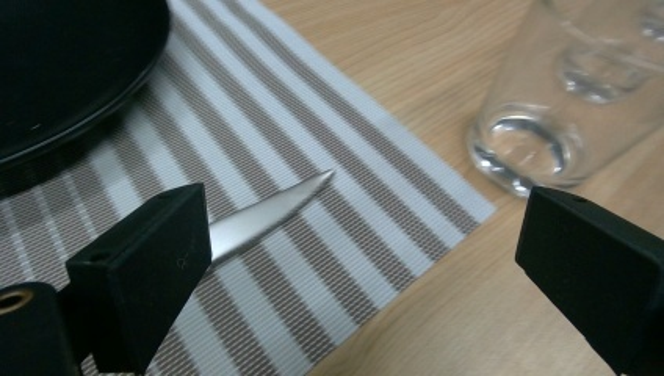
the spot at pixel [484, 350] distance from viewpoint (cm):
13.5
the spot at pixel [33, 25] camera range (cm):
21.4
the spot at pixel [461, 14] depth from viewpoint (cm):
27.7
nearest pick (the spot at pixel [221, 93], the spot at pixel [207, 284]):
spot at pixel [207, 284]
